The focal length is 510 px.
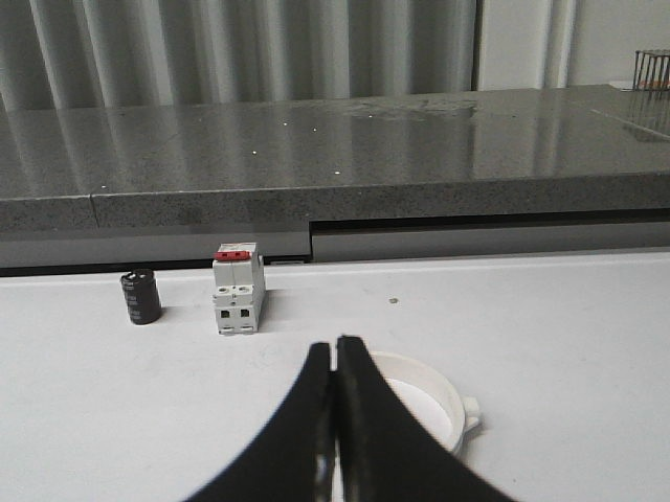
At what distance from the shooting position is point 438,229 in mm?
591

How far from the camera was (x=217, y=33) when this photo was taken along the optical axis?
105.1cm

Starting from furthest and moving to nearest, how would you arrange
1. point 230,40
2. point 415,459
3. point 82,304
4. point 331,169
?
point 230,40 → point 331,169 → point 82,304 → point 415,459

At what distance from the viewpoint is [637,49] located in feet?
3.62

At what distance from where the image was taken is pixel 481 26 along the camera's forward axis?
107.4cm

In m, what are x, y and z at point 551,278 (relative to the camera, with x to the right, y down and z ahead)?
(0.230, 0.042, 0.545)

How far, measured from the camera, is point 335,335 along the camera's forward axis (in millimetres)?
468

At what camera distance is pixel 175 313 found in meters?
0.51

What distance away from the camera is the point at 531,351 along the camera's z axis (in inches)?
17.07

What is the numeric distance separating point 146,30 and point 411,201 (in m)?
0.79

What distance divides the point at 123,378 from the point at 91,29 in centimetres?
87.8

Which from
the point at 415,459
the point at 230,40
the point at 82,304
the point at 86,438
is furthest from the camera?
the point at 230,40

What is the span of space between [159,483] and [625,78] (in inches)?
47.44

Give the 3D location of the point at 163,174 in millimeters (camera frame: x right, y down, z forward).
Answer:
(-200, -77, 615)

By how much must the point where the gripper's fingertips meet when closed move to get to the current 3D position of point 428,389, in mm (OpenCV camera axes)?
(70, 82, 273)

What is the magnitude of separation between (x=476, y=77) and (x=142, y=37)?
2.321 feet

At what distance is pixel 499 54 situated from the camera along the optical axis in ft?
3.58

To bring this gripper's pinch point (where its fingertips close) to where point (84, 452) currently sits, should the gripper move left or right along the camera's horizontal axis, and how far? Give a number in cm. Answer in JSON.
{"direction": "left", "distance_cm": 17.1}

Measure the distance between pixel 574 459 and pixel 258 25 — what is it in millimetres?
992

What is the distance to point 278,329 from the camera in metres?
0.48

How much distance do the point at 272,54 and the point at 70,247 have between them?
639mm

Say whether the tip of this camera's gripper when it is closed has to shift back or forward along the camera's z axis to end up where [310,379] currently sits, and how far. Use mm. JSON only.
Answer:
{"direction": "back", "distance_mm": 23}

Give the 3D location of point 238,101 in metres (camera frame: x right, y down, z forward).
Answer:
(-0.201, -0.294, 1.110)

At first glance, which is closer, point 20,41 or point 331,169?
point 331,169

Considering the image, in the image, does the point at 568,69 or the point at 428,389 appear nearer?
the point at 428,389

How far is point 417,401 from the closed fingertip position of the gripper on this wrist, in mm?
289
